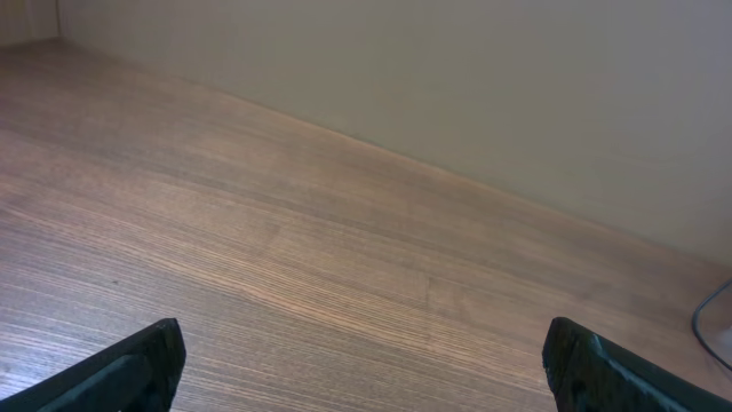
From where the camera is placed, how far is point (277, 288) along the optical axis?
0.319 m

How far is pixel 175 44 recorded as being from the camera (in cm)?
58.1

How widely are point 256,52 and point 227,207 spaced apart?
0.309 meters

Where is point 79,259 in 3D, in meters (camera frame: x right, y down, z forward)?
(-0.221, 0.040, 0.282)

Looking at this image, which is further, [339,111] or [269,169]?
[339,111]

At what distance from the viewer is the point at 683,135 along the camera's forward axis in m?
0.566

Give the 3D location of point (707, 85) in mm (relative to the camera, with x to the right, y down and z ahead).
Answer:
(488, -175, 526)

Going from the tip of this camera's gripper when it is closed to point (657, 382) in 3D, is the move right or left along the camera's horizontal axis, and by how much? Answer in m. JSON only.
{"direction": "right", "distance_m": 0.050}

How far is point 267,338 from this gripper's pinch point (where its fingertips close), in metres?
0.207

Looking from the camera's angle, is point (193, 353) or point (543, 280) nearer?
point (193, 353)

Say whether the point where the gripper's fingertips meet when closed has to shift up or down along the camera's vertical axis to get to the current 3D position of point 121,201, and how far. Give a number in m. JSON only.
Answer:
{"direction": "up", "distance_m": 0.038}

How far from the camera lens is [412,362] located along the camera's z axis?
0.300m

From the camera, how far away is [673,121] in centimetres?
55.7

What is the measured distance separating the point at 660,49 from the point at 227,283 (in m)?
0.629

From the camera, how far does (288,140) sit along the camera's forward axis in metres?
0.548

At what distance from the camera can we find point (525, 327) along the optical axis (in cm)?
37.5

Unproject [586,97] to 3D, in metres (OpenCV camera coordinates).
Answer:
(0.330, -0.165, 0.554)

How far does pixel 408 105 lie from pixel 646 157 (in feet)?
1.287

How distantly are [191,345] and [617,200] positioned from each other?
2.231 feet

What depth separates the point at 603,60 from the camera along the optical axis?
525mm

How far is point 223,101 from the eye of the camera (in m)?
0.588

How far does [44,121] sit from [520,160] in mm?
650

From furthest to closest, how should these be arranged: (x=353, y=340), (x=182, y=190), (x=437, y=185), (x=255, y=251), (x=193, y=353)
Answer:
1. (x=437, y=185)
2. (x=182, y=190)
3. (x=255, y=251)
4. (x=353, y=340)
5. (x=193, y=353)

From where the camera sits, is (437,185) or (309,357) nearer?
(309,357)

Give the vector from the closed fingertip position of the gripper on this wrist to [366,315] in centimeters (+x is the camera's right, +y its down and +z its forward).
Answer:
(0.1, 6.1, 23.0)

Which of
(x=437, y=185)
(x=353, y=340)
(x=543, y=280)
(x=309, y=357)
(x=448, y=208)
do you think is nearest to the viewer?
(x=309, y=357)

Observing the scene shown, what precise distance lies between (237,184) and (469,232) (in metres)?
0.299
